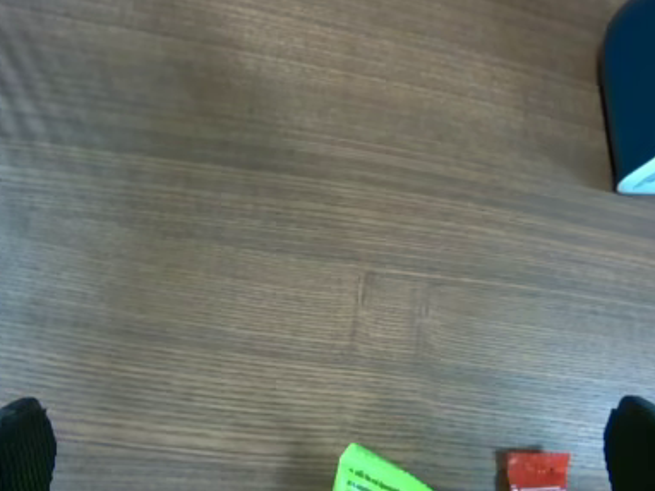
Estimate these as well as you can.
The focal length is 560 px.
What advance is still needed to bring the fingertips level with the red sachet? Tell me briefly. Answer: Roughly 5.3 in ahead of the tips.
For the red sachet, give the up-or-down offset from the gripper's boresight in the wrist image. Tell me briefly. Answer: The red sachet is 6.6 in down.
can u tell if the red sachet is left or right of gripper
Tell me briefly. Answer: Right for the red sachet.
